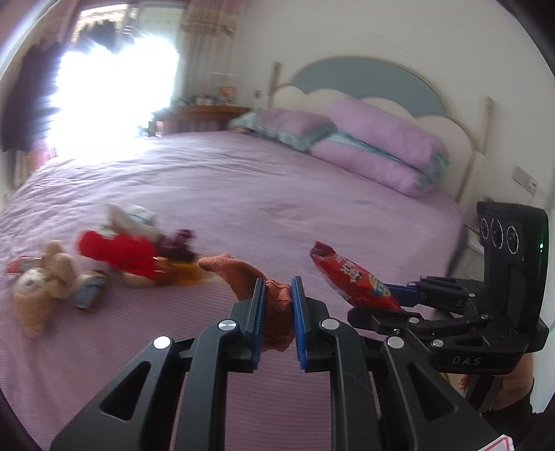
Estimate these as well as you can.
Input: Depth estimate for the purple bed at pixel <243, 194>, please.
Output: About 49.4 centimeters from the camera.
